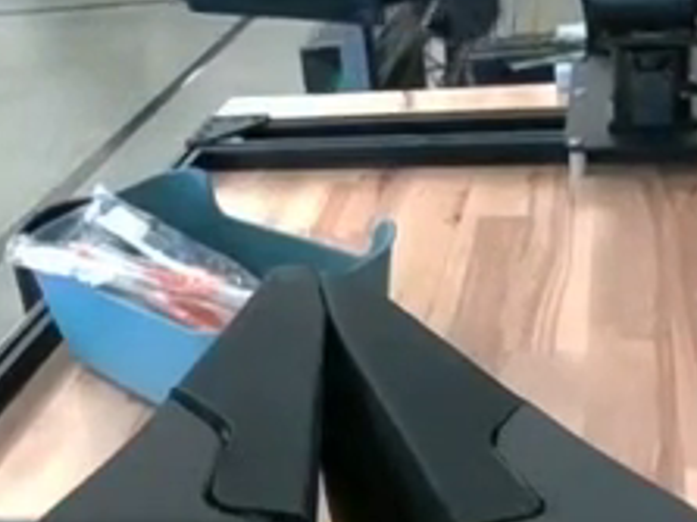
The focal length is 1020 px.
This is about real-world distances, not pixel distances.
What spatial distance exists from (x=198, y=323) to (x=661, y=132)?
410mm

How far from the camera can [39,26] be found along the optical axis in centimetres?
503.9

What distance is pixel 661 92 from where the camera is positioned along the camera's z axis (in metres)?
0.764

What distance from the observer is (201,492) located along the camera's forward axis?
62 millimetres

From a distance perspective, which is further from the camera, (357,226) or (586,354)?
(357,226)

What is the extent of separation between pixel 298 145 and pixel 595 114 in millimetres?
240

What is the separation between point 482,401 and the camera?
0.077m

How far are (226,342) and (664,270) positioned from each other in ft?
1.937

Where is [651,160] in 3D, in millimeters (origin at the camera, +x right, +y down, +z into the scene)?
(220, -75, 771)

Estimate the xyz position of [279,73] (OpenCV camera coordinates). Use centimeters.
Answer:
(-27.5, -73.9, 393.1)

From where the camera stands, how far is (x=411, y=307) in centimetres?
63.6

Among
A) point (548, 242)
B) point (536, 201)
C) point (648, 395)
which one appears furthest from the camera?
point (536, 201)

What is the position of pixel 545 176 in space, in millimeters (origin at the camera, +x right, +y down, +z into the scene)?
(145, -65, 780)

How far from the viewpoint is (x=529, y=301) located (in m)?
0.629

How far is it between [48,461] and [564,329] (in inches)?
11.62

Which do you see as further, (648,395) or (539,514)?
(648,395)

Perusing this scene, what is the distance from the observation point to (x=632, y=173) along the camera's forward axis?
2.521ft

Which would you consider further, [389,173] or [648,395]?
[389,173]

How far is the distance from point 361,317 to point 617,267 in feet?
1.911

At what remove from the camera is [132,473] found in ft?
0.212

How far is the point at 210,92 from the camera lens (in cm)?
385.3

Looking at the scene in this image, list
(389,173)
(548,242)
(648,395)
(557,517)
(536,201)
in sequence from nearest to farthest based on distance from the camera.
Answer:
(557,517) < (648,395) < (548,242) < (536,201) < (389,173)

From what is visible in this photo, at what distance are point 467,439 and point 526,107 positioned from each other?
0.821 metres
